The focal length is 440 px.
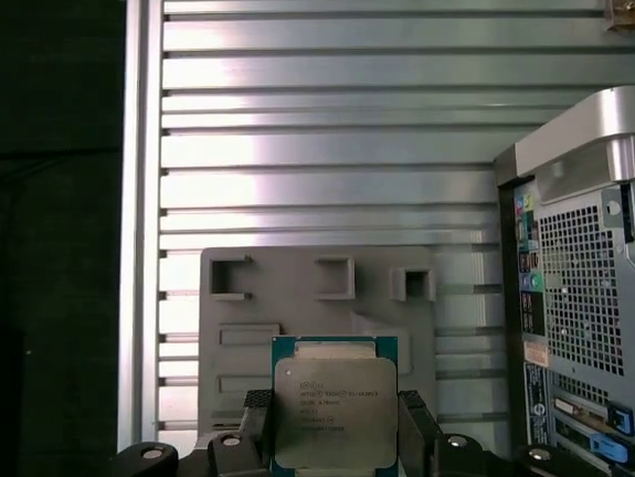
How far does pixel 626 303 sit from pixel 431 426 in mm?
213

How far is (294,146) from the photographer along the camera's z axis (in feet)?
1.407

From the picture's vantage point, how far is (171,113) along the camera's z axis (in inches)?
16.97

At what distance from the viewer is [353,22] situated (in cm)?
44.3

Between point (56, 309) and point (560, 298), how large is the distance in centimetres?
127.3

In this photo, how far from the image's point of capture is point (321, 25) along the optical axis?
1.447 feet

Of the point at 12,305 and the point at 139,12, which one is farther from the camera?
the point at 12,305

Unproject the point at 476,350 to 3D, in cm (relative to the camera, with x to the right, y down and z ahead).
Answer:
(15.0, 10.6, 41.6)

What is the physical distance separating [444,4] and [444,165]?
0.168 m

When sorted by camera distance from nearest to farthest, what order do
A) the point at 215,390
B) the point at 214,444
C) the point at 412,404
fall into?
the point at 214,444, the point at 412,404, the point at 215,390

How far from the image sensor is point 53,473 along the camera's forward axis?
1160 mm

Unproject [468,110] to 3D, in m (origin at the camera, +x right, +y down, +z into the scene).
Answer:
(0.151, -0.127, 0.437)

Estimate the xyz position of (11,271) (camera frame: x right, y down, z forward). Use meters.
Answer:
(-0.869, 0.093, 1.215)

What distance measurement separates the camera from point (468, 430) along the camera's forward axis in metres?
0.409

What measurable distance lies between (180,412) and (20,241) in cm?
110.5

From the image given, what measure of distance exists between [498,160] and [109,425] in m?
1.216

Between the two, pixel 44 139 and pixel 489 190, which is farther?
pixel 44 139

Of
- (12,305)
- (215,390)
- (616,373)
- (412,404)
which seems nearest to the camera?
(412,404)

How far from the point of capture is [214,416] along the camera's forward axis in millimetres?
386

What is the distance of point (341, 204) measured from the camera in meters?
0.426

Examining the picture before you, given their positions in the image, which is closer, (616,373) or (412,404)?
(412,404)

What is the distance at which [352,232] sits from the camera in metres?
0.423

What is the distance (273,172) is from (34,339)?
1128 mm
